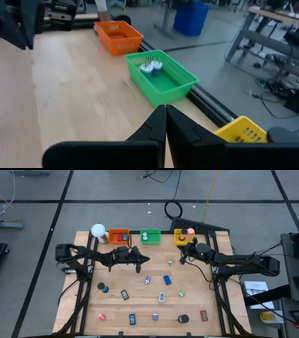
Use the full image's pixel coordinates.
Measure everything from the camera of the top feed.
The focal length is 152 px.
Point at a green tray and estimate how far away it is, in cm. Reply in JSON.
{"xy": [163, 76], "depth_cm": 41.5}
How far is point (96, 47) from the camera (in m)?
0.50
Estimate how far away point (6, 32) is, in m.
0.19
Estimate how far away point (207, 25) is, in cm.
382.0
